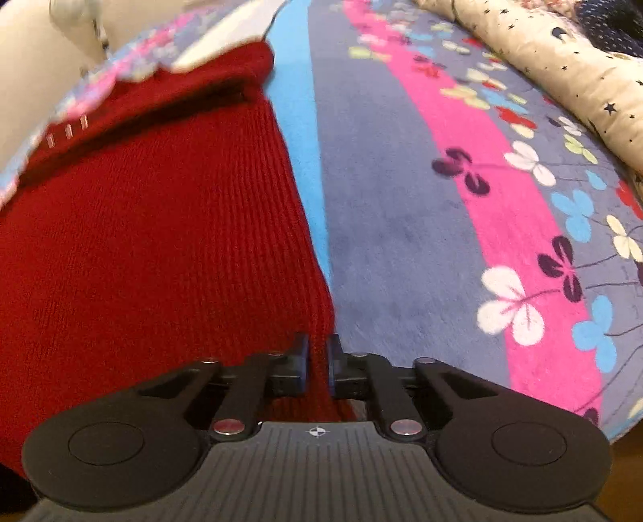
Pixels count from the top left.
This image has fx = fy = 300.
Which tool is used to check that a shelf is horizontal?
A spirit level

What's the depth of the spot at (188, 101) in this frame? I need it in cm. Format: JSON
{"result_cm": 29.6}

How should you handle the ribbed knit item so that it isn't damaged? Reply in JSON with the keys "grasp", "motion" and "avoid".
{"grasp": "pinch a fold of the fabric gently", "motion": "lift slowly and keep the fabric loose", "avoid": "snagging or stretching the knit"}

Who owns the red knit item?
I can't tell from the photo who owns it.

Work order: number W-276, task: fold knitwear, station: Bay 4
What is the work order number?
W-276

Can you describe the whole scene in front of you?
A dark red ribbed knit item is spread over a soft, colourful cover with grey, pink and blue stripes and a floral pattern. A cream fabric with small dark stars and moons lies at the upper right. My black and grey gripper is at the bottom of the view, with its fingertips close to the edge of the red knit.

